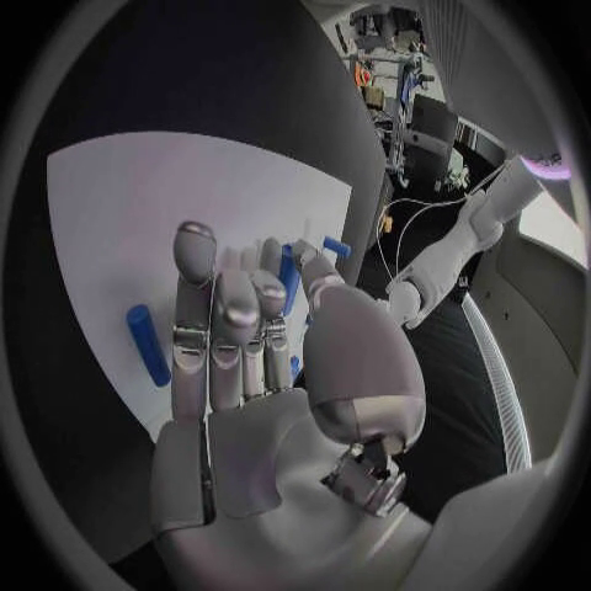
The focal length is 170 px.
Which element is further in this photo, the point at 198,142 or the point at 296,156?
the point at 296,156

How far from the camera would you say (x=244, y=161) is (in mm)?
111

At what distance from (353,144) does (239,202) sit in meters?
0.268

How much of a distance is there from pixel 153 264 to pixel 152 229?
17 millimetres

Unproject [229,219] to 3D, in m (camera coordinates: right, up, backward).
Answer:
(-0.049, 0.047, -0.119)

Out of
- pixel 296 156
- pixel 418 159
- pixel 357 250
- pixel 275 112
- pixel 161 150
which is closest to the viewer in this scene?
pixel 161 150

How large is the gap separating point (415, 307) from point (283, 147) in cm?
36.2

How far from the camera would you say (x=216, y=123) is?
0.082 metres

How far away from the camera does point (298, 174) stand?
164mm

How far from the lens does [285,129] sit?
12.9 cm

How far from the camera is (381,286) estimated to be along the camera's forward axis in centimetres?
185.8

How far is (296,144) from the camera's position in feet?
0.485

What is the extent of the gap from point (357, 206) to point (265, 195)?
1.069 feet

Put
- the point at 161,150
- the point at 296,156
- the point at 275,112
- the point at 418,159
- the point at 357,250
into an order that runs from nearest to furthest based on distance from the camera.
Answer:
1. the point at 161,150
2. the point at 275,112
3. the point at 296,156
4. the point at 357,250
5. the point at 418,159

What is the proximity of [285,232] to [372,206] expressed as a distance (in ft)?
1.637

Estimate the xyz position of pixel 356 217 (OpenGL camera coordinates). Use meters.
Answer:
(0.172, 0.164, -0.404)

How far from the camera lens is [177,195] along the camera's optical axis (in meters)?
0.081

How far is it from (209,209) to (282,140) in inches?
3.55

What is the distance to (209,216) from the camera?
10.5 centimetres

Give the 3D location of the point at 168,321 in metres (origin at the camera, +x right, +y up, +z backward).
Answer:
(-0.091, -0.016, -0.101)

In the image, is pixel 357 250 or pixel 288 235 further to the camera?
pixel 357 250

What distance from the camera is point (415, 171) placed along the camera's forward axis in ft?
2.762

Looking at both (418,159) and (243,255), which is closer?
(243,255)
